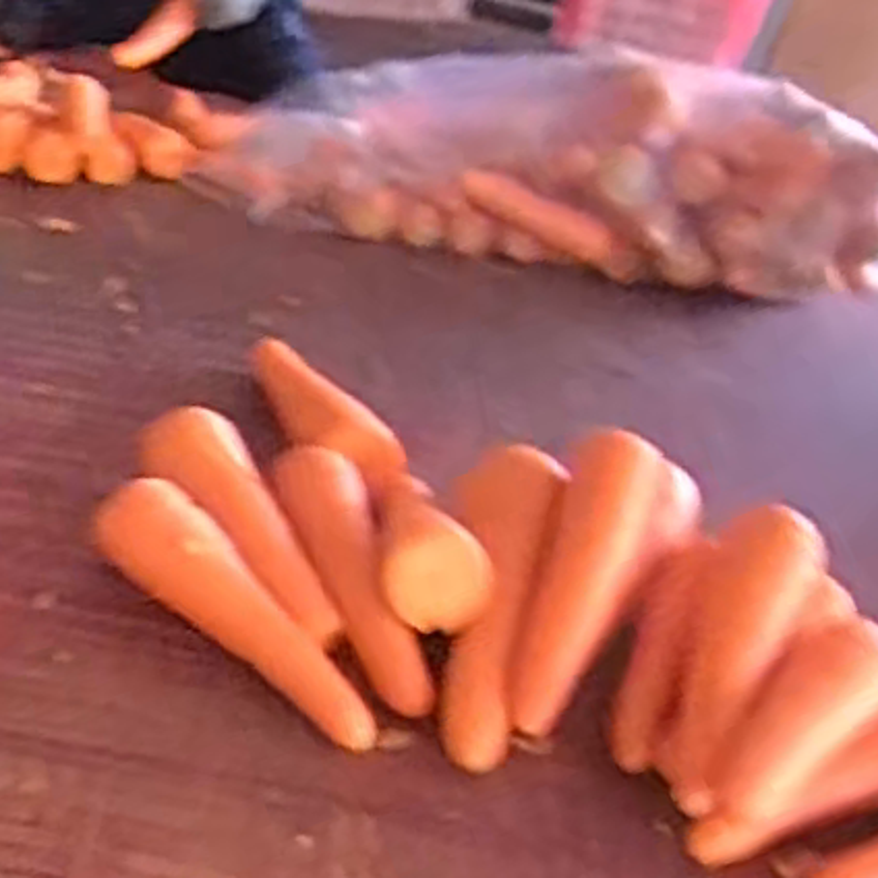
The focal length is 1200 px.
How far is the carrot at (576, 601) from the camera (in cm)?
70.1
